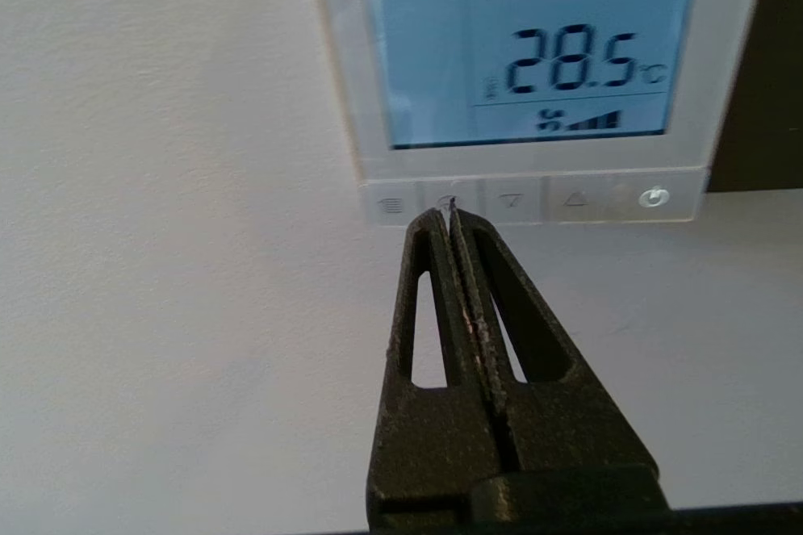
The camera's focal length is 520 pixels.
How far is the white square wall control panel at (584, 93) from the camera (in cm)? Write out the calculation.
Physical size ≈ 8.7 cm
Edge pixels: (341, 93), (729, 93)
Size in the image = 729 - 341 = 388 px
Depth = focal length · physical size / size in the image = 520 · 8.7 / 388 = 11.7 cm
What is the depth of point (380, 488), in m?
0.067
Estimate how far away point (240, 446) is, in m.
0.247
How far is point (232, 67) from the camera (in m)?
0.145
